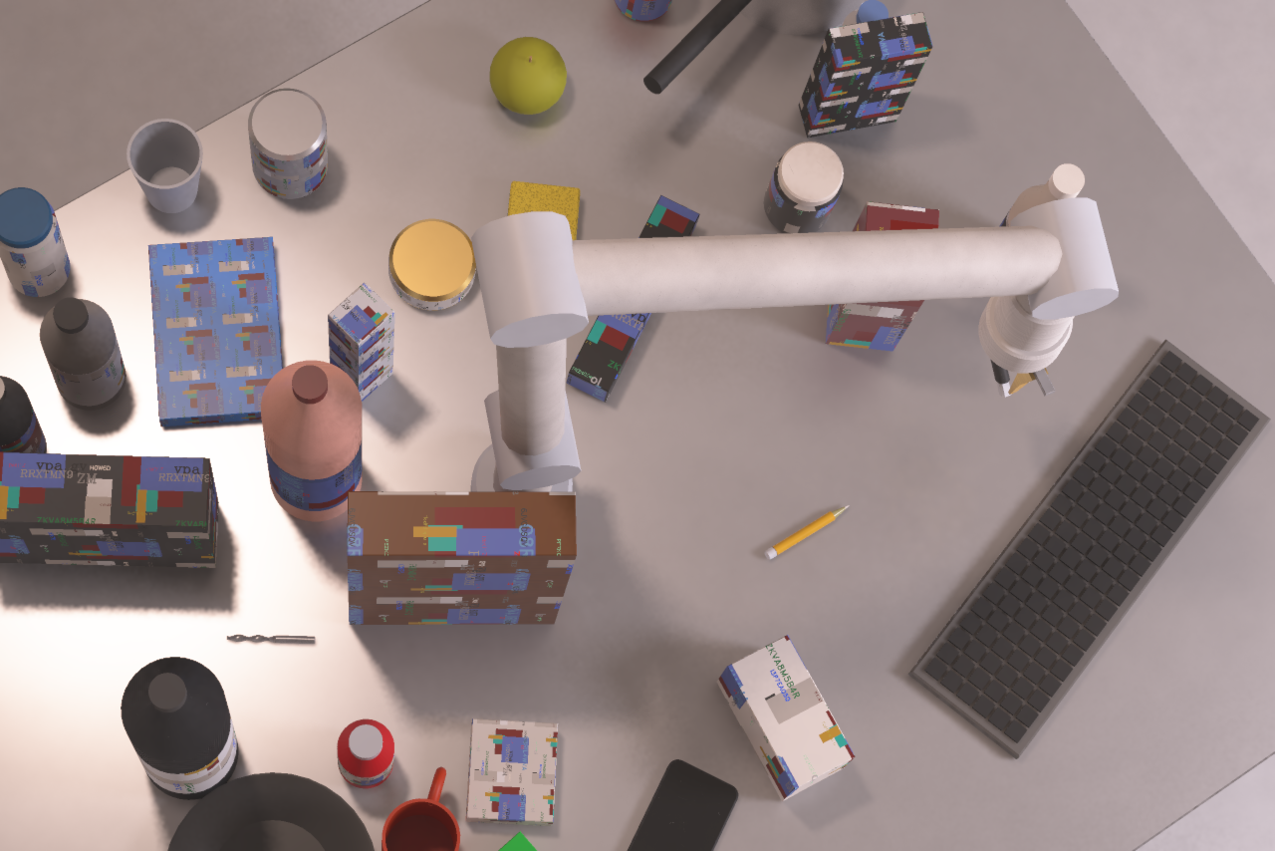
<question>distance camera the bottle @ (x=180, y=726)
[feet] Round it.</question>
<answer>7 feet.</answer>
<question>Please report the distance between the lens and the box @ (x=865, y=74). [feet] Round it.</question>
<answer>9 feet.</answer>
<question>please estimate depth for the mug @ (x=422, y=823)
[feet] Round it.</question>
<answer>8 feet.</answer>
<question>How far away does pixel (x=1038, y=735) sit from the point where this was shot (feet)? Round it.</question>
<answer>8 feet.</answer>
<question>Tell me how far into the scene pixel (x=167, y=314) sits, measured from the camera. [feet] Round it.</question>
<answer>8 feet.</answer>
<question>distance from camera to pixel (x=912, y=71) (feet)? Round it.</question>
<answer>9 feet.</answer>
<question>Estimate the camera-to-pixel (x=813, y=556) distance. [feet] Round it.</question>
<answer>9 feet.</answer>
